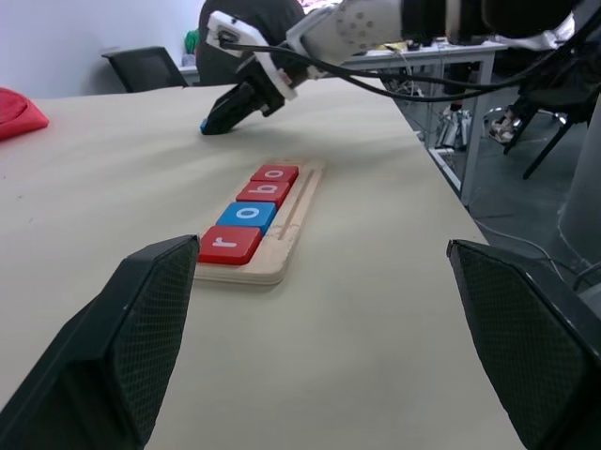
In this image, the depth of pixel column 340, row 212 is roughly 0.243 m.
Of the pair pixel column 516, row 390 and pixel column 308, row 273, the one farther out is pixel column 308, row 273.
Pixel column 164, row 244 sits 0.089 m from the camera.
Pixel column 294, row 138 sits 0.372 m from the camera.
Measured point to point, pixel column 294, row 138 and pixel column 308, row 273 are 0.216 m apart.
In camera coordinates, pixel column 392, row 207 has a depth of 0.242 m.
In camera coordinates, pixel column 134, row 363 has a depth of 0.063 m.
